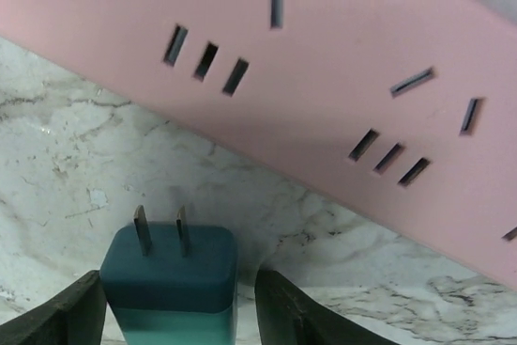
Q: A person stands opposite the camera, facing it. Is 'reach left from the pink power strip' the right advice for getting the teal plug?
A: no
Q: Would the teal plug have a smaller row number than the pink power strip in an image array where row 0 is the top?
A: no
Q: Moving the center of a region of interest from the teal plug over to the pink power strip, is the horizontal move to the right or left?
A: right
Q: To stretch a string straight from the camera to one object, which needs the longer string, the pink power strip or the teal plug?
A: the teal plug
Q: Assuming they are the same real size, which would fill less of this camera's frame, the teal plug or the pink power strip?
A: the teal plug
